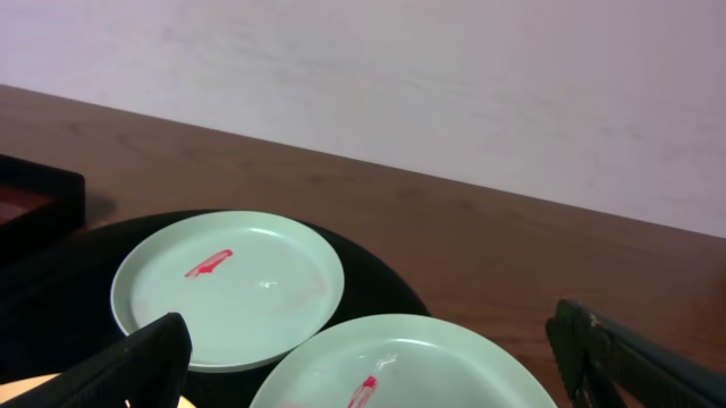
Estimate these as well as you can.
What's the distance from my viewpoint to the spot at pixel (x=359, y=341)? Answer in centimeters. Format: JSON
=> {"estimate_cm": 27.5}
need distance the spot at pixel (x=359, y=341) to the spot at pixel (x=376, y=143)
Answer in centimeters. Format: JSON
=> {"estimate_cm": 38.8}
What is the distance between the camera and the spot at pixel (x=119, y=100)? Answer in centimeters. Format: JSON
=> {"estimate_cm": 65.7}
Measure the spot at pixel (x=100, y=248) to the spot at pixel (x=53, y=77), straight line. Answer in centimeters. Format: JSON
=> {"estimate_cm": 53.0}
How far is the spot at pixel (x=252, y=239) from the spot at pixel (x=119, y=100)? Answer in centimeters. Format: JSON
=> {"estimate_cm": 48.4}
